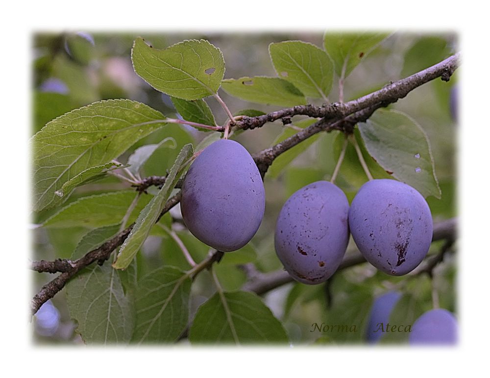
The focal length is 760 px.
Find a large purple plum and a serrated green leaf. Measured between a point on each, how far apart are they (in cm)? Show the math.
Large purple plum: pixel (223, 196), depth ≈ 28.3 cm
Serrated green leaf: pixel (85, 143), depth ≈ 31.2 cm
Difference across the image ≈ 6.2 cm
Depth difference = 31.2 − 28.3 = 2.9 cm
Total distance = √(difference across the image² + depth difference²) = √(6.2² + 2.9²) = 6.8 cm
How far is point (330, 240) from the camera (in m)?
0.310
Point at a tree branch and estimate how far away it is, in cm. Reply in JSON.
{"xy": [263, 161], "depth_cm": 32.2}
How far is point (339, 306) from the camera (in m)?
0.457
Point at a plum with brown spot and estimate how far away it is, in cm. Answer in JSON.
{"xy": [312, 232], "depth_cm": 31.0}
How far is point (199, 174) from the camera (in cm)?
28.9
